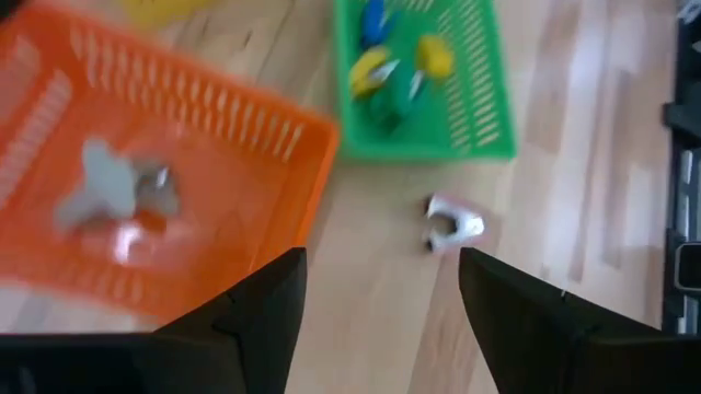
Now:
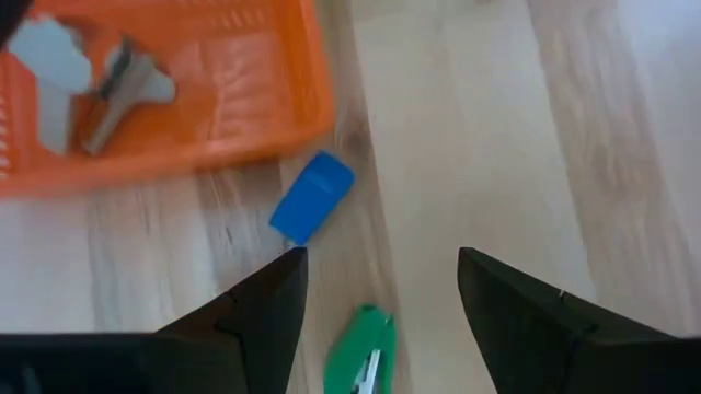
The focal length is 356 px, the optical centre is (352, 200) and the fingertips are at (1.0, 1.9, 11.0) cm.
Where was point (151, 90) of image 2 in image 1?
[159, 204]
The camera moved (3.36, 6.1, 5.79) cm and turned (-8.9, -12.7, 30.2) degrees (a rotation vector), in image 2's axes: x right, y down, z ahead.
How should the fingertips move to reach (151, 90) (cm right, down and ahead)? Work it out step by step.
Match in image 1: (159, 204)
Lens distortion: small
Corrected for the turn = (159, 204) rotated by (8.9, 12.7, -30.2) degrees = (261, 222)
Parallax in y = 222 - 90 = 132 px
Pixels from centre = 222 - 200 = 22 px
Depth = (focal length * move down - pixels from centre * move ahead) / parallax = (356 * 6.1 - 22 * 5.79) / 132 = (2171.6 - 127.38) / 132 = 2044.22 / 132 = 15.5 cm
Right of the camera: about -8.9 cm
Down from the camera: about -4.9 cm
Offset = (right, down, depth) - fingertips = (-8.9, -4.9, 15.5) - (1.0, 1.9, 11.0) = (-9.9, -6.8, 4.5) cm
If I closed now, would that point be between the fingertips? no
